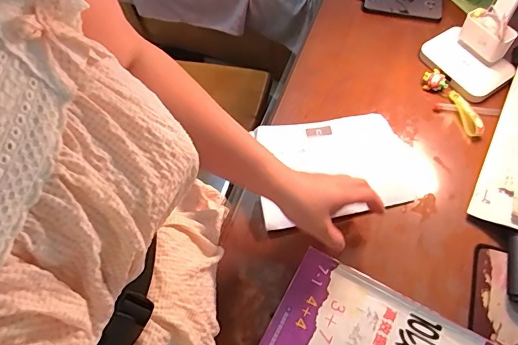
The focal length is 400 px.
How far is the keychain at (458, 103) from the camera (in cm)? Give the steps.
Edge pixels: (424, 72), (482, 134)
True size: about 13.4 cm
Size in the image = sqrt((482 - 424)^2 + (134 - 72)^2) = 85 px
Distance from the camera = focal length * true size / size in the image = 400 * 13.4 / 85 = 63.1 cm
